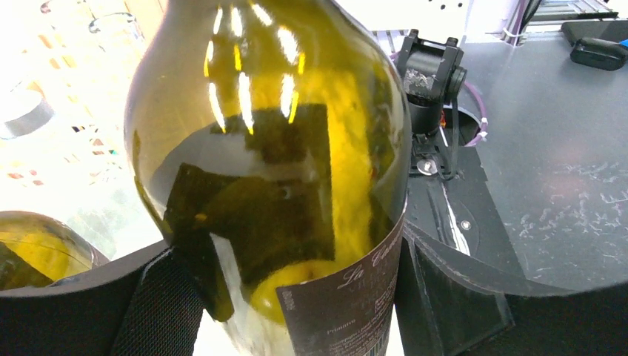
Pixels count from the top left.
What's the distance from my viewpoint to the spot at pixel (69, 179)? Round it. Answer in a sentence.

The spot at pixel (69, 179) sits about 9 inches away.

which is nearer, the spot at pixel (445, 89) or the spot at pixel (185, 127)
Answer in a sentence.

That would be the spot at pixel (185, 127).

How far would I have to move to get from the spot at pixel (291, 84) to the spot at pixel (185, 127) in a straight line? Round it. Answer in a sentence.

The distance is about 1 inch.

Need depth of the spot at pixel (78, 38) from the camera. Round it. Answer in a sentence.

The spot at pixel (78, 38) sits about 10 inches away.

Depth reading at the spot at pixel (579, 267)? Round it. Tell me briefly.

Somewhere near 14 inches.

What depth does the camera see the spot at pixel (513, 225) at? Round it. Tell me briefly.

Depth: 15 inches.

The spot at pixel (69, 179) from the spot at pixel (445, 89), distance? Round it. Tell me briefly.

Around 16 inches.

